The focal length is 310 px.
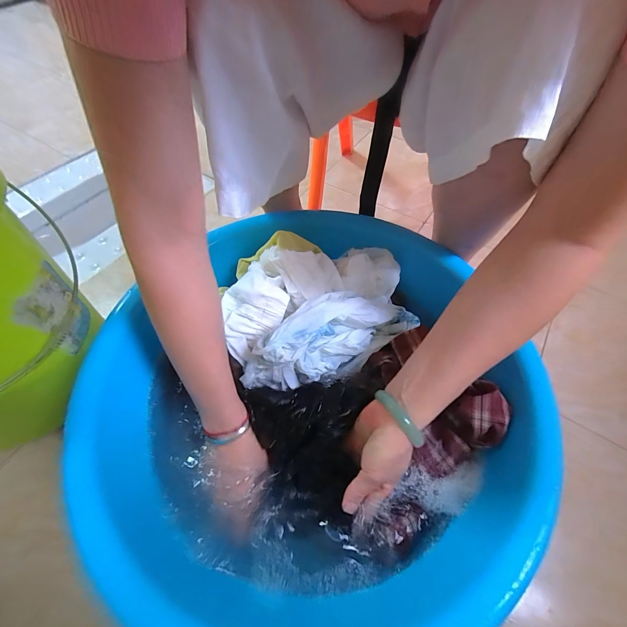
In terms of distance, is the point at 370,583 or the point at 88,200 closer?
the point at 370,583

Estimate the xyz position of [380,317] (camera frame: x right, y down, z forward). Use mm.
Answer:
(83, 5, 381)

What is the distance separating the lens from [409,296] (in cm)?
45.9

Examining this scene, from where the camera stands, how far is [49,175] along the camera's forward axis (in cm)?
83.3

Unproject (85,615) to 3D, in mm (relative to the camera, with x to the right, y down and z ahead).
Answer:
(-259, 343, 347)

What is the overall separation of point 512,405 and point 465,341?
112mm

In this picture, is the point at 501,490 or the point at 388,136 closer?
the point at 501,490

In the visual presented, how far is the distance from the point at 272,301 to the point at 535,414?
0.308 m

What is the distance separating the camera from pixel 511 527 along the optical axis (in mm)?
259

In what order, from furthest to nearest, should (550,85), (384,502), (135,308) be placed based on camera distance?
(135,308), (384,502), (550,85)

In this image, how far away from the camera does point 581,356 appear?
53.5 centimetres

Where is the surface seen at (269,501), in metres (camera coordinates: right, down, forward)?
(-0.049, 0.205, 0.334)

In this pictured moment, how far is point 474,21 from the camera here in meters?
0.199

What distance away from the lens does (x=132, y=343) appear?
0.372 meters

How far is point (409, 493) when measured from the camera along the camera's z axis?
33.6 centimetres

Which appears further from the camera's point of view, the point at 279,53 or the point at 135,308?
the point at 135,308

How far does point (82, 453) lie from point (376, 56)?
1.521ft

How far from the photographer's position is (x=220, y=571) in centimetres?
29.7

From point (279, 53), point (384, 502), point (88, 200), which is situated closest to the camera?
point (279, 53)

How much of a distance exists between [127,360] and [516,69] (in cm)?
43.6

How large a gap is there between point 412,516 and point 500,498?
9.1cm

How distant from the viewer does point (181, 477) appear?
340mm

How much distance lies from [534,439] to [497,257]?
0.180m
